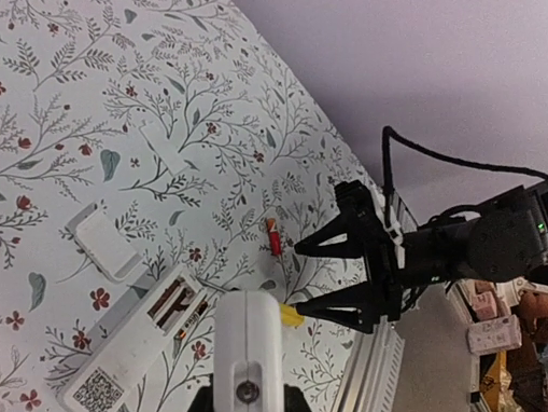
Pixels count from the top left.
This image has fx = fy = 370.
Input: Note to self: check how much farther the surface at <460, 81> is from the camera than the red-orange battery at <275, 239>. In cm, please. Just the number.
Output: 19.7
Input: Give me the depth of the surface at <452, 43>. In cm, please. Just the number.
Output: 57.3
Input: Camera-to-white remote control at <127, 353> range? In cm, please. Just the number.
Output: 22.6
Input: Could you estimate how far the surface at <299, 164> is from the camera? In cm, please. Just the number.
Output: 53.1
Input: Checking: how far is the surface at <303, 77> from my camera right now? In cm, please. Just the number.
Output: 69.3
